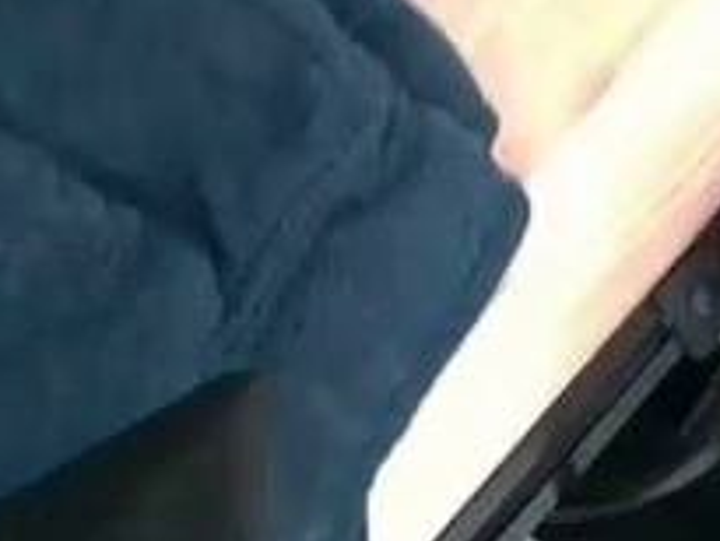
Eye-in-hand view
I want the depth gap: how far behind the spot at (64,451) is the spot at (405,468), in inches?
Answer: 3.5
I want the depth gap: how far behind the spot at (131,68) is the spot at (655,437), in inches?
Answer: 4.2
I want the depth gap: how far behind the spot at (226,138) is the spot at (567,191), in inches?
Answer: 3.2
What is the distance between the camera and the spot at (310,64), in inches?
Answer: 6.3
